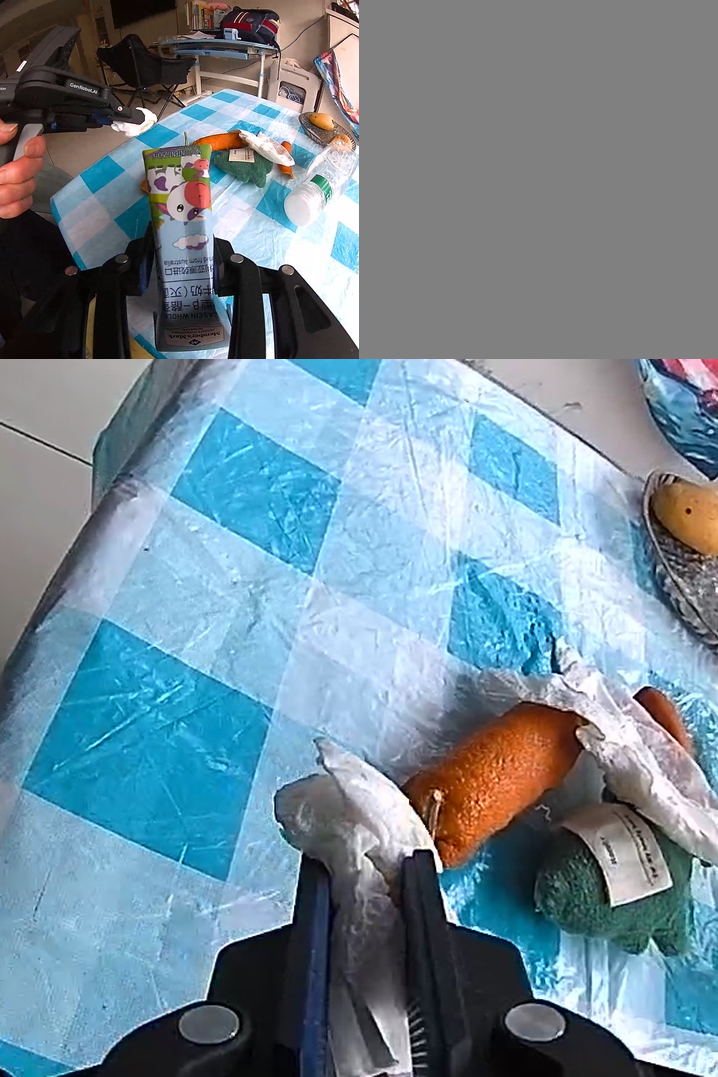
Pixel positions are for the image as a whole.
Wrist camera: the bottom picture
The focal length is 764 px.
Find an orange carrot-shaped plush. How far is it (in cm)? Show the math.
Pixel: (491, 777)
Endpoints: (472, 735), (525, 811)
Span in pixels = √((525 − 472)² + (811 − 735)²) = 93 px
Real span ≈ 2.9 cm
Distance from the camera = focal length × real span / span in pixels = 764 × 2.9 / 93 = 23.8 cm
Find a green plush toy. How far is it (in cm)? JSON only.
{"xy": [621, 891], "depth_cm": 21.9}
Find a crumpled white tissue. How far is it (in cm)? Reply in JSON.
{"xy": [353, 822], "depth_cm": 12.0}
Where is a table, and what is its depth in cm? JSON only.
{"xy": [160, 623], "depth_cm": 21.1}
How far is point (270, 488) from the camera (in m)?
0.264
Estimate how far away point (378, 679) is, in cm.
24.5
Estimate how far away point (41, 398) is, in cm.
82.3
